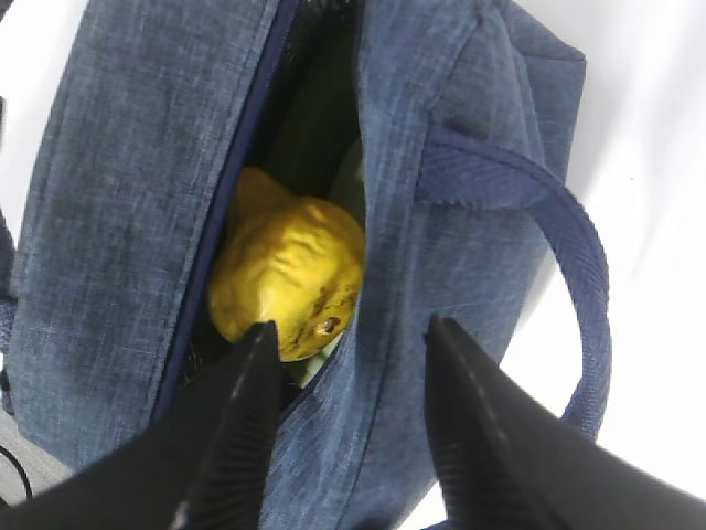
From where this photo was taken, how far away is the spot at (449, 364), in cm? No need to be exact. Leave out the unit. 10
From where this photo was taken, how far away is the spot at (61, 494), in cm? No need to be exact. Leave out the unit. 6
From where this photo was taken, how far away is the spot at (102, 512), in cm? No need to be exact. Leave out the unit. 6
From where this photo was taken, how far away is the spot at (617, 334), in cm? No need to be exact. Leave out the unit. 27
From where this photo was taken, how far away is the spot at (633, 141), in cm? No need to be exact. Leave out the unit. 26
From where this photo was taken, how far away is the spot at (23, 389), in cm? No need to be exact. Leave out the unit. 18
